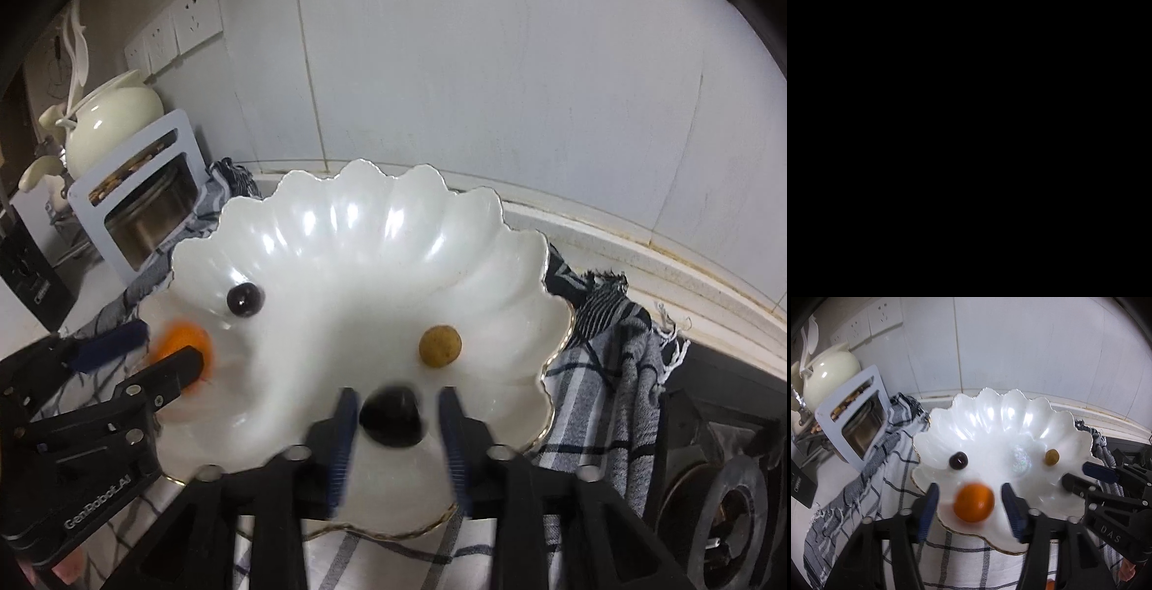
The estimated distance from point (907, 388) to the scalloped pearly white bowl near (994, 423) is 0.23 meters.
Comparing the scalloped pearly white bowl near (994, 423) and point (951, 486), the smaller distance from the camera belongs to point (951, 486).
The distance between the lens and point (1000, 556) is 0.14 meters.
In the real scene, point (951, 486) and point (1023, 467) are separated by 0.12 meters, point to point.
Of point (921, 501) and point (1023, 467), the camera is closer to point (921, 501).
